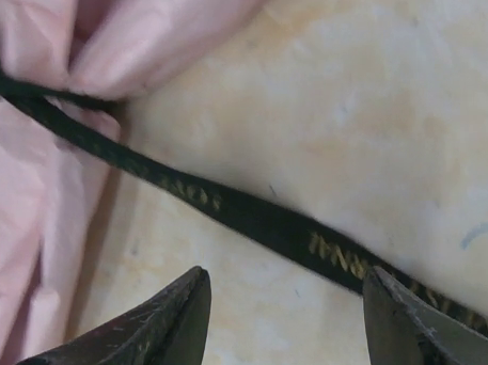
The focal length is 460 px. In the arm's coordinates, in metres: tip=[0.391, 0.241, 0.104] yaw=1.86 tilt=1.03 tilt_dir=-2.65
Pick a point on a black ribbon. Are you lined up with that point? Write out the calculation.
Black ribbon: pixel (289, 233)
Where the gripper would land if it went straight down: (343, 275)
Offset right in the image ≈ -0.027 m
Offset up in the image ≈ 0.022 m
Image right, in the arm's axes = (cos(yaw), sin(yaw)) = (cos(1.86), sin(1.86)) = (-0.285, 0.958)
Image up, in the arm's axes = (-sin(yaw), cos(yaw)) = (-0.958, -0.285)
Move = offset right * image right + offset up * image up = -0.027 * (-0.285, 0.958) + 0.022 * (-0.958, -0.285) = (-0.013, -0.032) m
Goal = tip + move = (0.391, 0.241) + (-0.013, -0.032) = (0.378, 0.209) m
Length of the move = sqrt((-0.013)^2 + (-0.032)^2) = 0.035 m
Lined up (within 0.02 m)? 0.035 >= 0.02, so no
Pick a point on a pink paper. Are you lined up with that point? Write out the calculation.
Pink paper: pixel (113, 14)
Where the gripper would land if it went straight down: (343, 275)
Offset right in the image ≈ -0.098 m
Offset up in the image ≈ 0.123 m
Image right, in the arm's axes = (cos(yaw), sin(yaw)) = (cos(1.86), sin(1.86)) = (-0.285, 0.958)
Image up, in the arm's axes = (-sin(yaw), cos(yaw)) = (-0.958, -0.285)
Move = offset right * image right + offset up * image up = -0.098 * (-0.285, 0.958) + 0.123 * (-0.958, -0.285) = (-0.090, -0.129) m
Goal = tip + move = (0.391, 0.241) + (-0.090, -0.129) = (0.301, 0.112) m
Length of the move = sqrt((-0.090)^2 + (-0.129)^2) = 0.157 m
Lined up (within 0.02 m)? 0.157 >= 0.02, so no
